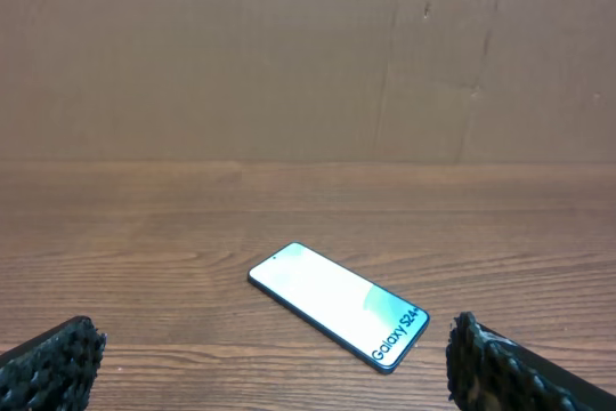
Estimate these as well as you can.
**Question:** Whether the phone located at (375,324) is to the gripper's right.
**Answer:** yes

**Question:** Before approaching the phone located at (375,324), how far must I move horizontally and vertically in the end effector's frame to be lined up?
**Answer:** right by 3.2 inches, down by 6.1 inches

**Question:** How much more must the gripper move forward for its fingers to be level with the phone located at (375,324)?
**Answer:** 6.5 inches

